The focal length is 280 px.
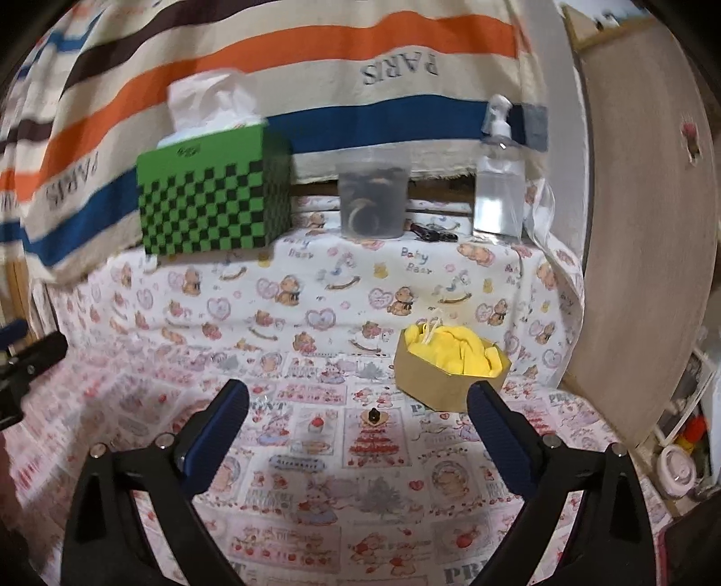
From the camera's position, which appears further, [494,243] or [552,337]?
[552,337]

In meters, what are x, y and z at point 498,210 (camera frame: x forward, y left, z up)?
(0.322, -0.188, 0.126)

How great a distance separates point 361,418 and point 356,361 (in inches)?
3.76

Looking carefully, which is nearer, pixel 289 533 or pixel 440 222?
pixel 289 533

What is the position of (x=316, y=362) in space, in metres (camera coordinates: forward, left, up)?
(0.322, 0.051, -0.070)

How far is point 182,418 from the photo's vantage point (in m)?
0.214

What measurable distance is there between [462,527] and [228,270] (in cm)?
33.8

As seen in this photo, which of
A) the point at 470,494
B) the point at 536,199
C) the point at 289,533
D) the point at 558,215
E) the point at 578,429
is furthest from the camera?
the point at 558,215

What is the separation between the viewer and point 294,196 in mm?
378

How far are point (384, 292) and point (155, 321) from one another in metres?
0.328

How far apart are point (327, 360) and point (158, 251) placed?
0.253 metres

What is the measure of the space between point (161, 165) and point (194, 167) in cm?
5.1

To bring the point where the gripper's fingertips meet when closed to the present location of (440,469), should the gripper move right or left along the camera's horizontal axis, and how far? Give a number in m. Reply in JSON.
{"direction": "right", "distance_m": 0.062}

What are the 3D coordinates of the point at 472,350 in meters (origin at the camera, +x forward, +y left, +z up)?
(0.292, -0.129, -0.052)

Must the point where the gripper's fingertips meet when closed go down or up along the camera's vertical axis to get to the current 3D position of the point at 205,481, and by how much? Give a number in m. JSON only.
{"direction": "down", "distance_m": 0.018}

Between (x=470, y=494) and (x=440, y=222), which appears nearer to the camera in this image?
(x=470, y=494)

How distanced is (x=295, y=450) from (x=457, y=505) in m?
0.133

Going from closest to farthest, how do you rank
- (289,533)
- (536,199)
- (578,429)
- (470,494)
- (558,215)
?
(289,533) < (470,494) < (578,429) < (536,199) < (558,215)

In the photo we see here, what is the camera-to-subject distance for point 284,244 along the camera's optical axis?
295mm

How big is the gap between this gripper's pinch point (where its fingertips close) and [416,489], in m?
0.111

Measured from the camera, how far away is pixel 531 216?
29.8 centimetres

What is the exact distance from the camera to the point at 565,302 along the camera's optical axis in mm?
314

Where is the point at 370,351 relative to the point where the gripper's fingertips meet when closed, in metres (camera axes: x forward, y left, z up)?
(0.215, -0.014, -0.023)

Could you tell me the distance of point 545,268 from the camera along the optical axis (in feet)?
0.952

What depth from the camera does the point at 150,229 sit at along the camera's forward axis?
25.6cm

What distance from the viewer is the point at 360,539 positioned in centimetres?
12.7

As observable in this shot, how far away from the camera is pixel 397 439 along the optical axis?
21.3cm
